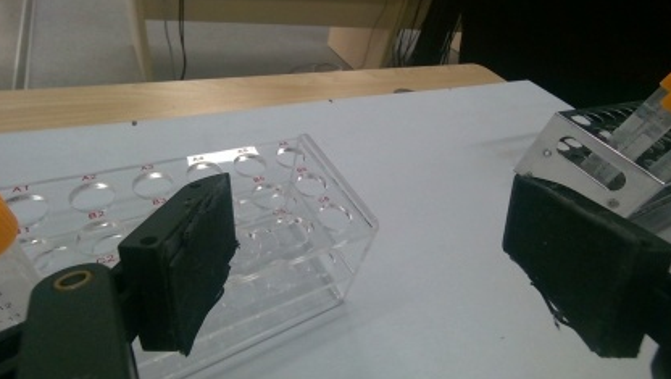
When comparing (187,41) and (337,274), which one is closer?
(337,274)

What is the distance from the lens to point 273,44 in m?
2.15

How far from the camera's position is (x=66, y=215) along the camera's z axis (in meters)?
0.14

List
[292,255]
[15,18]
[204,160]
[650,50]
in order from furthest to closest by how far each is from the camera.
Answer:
[15,18]
[650,50]
[204,160]
[292,255]

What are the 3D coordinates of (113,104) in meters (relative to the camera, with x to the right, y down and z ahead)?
(-0.219, -0.085, 0.342)

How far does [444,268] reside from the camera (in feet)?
0.84

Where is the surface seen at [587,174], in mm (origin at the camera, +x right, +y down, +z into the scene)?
(226, -13, 313)

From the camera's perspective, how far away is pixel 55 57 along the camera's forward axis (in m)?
1.57

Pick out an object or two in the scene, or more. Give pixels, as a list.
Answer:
- clear plastic rack [258, 221]

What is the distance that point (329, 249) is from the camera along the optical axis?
16.1 cm

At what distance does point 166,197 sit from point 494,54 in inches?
56.20

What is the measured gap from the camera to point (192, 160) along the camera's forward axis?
0.589 feet

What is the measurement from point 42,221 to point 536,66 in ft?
4.43

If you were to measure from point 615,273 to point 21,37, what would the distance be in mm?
2288

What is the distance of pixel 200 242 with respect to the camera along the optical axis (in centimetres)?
7.5

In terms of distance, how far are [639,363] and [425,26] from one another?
1.47 m

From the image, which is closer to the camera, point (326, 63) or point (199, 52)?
point (199, 52)

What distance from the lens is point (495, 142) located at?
1.348 feet
